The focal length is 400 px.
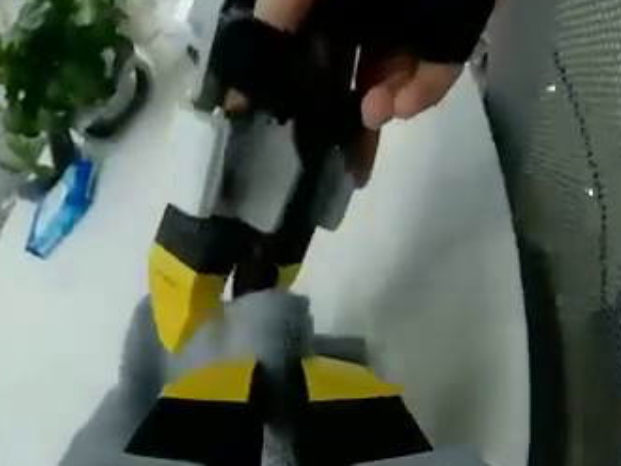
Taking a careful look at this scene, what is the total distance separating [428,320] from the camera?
19.6 cm

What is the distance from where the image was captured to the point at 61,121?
51.4 centimetres

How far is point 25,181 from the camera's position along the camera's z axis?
1.898 ft

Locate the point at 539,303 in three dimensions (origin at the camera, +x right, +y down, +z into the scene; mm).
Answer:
(111, 37, 169)

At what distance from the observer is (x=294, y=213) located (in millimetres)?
166

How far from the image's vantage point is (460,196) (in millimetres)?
218

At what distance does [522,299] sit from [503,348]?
0.025 meters

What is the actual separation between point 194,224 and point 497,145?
188 mm

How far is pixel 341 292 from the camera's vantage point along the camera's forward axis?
0.233m

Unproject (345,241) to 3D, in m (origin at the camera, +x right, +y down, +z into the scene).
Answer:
(0.022, 0.005, 0.250)

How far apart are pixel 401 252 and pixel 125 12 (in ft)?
1.916

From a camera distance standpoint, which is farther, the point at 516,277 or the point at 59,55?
the point at 59,55

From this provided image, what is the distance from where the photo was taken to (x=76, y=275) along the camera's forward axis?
17.61 inches

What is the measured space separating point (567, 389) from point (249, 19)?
0.198 meters

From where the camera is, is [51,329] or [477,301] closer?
[477,301]

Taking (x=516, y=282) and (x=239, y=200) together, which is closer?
(x=239, y=200)

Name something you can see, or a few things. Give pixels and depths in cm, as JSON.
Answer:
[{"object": "potted plant", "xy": [51, 62], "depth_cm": 46.2}, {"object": "blue packet", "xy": [59, 209], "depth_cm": 51.8}]

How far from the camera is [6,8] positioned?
3.532ft
